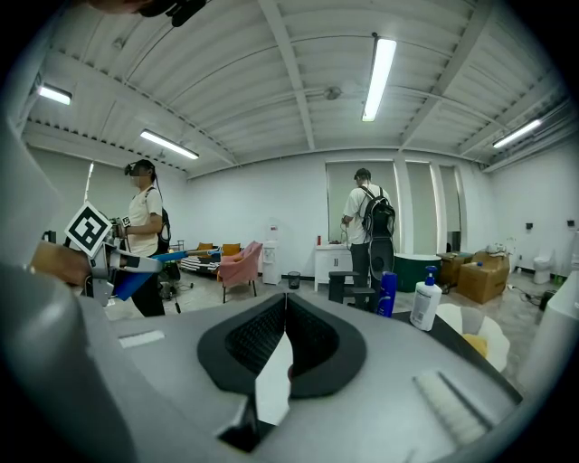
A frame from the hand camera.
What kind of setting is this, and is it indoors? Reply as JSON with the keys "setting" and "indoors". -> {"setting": "large room with white walls", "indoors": true}
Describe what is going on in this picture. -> A wide-angle camera looks past a gripper with dark, textured jaws into a large white room with strip lights on the ceiling. Two people in light shirts are standing in the room, one on the left wearing headgear and another farther back with a black backpack. A blue bottle and a white pump bottle stand nearby, with a pink chair and brown boxes in the background.
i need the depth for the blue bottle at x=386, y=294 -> About 0.33m.
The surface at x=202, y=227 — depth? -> That's 3.31m.
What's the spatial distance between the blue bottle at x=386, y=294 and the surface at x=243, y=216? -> Around 3.01m.
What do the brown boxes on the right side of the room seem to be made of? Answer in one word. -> Cardboard
